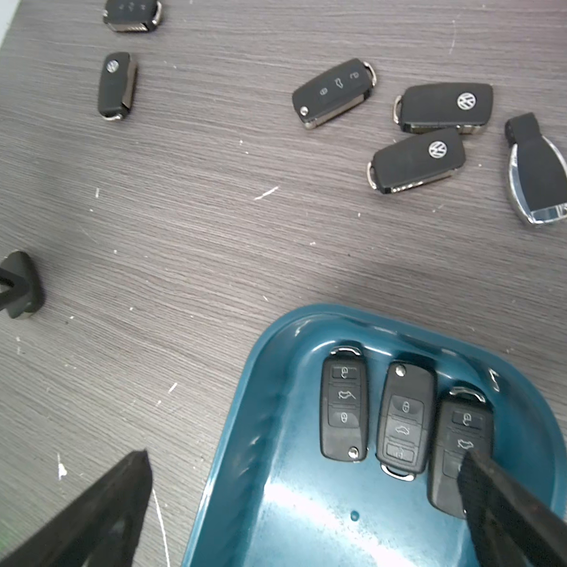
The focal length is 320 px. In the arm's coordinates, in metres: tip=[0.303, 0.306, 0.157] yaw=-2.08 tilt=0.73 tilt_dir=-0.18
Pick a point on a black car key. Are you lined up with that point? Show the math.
Black car key: pixel (336, 90)
Spot straight below the gripper: (368, 410)
Error right in the picture ≈ -0.019 m
Error up in the picture ≈ 0.229 m
Picture right, in the arm's axes = (cos(yaw), sin(yaw)) = (cos(-2.08), sin(-2.08)) = (-0.487, -0.873)
Picture up, in the arm's axes = (-sin(yaw), cos(yaw)) = (0.873, -0.487)
Move = error right · picture right + error up · picture up = -0.019 · (-0.487, -0.873) + 0.229 · (0.873, -0.487) = (0.209, -0.095) m
Goal = tip + move = (0.303, 0.306) + (0.209, -0.095) = (0.512, 0.211) m
Length of the move = √(0.209² + (-0.095)²) = 0.230 m
Lined up (within 0.02 m)? 0.230 ≥ 0.02, so no
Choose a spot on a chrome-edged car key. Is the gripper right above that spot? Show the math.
Chrome-edged car key: pixel (542, 185)
Spot straight below the gripper: (368, 410)
Error right in the picture ≈ 0.117 m
Error up in the picture ≈ 0.134 m
Picture right, in the arm's axes = (cos(yaw), sin(yaw)) = (cos(-2.08), sin(-2.08)) = (-0.487, -0.873)
Picture up, in the arm's axes = (-sin(yaw), cos(yaw)) = (0.873, -0.487)
Move = error right · picture right + error up · picture up = 0.117 · (-0.487, -0.873) + 0.134 · (0.873, -0.487) = (0.060, -0.167) m
Goal = tip + move = (0.303, 0.306) + (0.060, -0.167) = (0.363, 0.139) m
Length of the move = √(0.060² + (-0.167)²) = 0.177 m
Lined up (within 0.02 m)? 0.177 ≥ 0.02, so no
